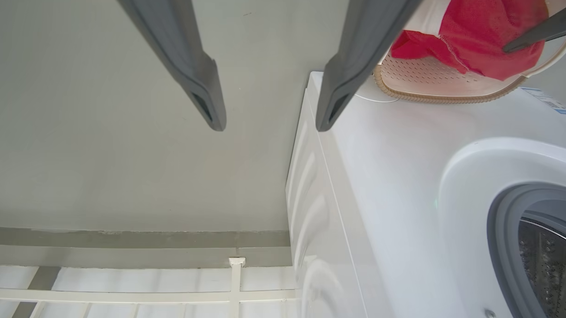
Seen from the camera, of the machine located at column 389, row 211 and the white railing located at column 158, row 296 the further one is the white railing.
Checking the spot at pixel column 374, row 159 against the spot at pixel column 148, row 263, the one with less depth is the spot at pixel column 374, row 159.
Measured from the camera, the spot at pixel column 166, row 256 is 0.95 metres away.
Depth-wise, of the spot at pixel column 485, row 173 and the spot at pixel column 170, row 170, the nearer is the spot at pixel column 485, row 173.
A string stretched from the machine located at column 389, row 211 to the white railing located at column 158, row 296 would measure 0.97 metres.
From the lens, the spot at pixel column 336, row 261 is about 0.27 metres away.
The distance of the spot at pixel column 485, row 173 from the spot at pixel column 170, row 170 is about 0.69 metres.
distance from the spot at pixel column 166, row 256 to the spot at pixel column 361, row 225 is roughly 0.98 metres
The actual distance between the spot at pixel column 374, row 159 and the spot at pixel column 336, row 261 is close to 0.13 metres.
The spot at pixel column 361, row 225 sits 0.22 metres from the camera.
